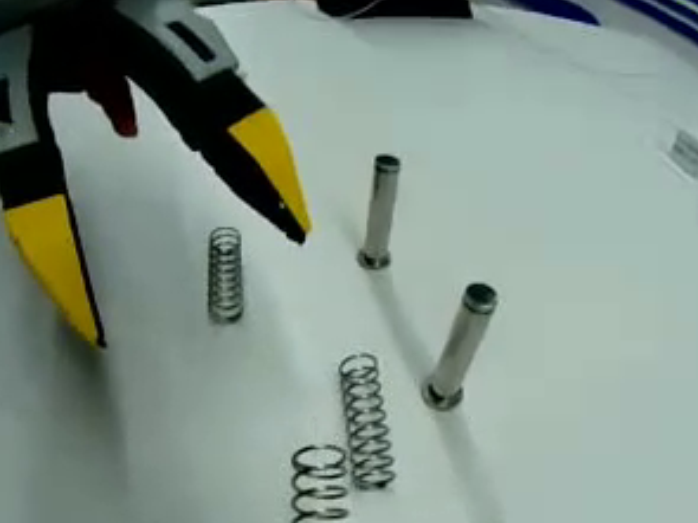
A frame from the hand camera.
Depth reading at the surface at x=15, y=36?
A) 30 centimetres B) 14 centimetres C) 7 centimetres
B
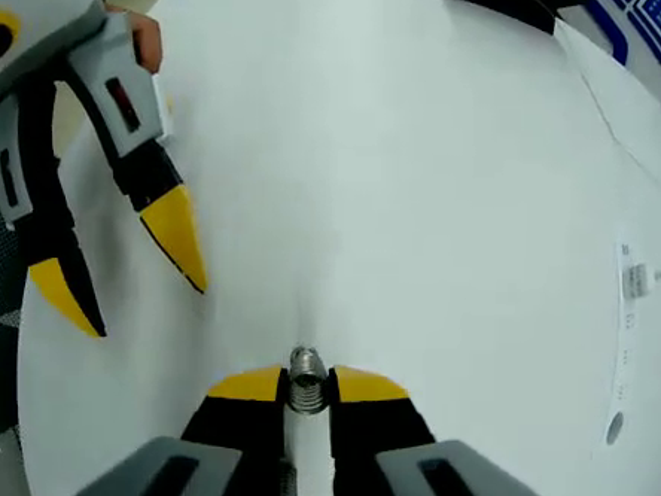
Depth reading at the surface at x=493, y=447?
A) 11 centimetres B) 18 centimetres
B
